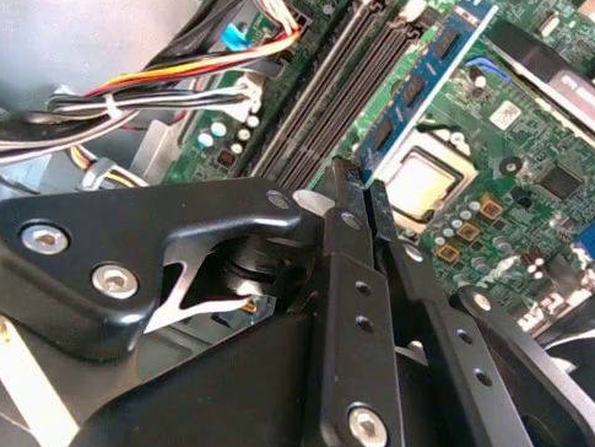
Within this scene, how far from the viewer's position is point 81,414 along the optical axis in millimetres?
66

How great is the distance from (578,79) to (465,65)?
74mm

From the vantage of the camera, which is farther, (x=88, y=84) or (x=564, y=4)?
(x=88, y=84)

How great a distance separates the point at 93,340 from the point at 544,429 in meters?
0.087

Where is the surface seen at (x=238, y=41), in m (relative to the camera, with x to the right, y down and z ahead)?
(-0.024, -0.074, 0.199)

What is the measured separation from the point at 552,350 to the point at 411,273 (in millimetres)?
188

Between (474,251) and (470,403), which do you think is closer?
(470,403)

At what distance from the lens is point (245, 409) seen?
0.068 m

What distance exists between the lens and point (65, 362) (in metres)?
0.072

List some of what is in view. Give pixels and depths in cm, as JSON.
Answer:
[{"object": "CPU", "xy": [421, 184], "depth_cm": 26.6}, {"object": "ram", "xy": [428, 81], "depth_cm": 15.9}, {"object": "board", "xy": [510, 130], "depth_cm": 25.2}]

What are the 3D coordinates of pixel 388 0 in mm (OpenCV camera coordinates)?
(39, -96, 207)

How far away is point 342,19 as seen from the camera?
8.67 inches

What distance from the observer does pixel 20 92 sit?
274mm

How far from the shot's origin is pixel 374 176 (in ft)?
0.534

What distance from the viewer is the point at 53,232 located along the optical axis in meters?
0.078

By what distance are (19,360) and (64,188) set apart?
0.191m

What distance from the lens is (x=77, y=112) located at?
19.8 cm
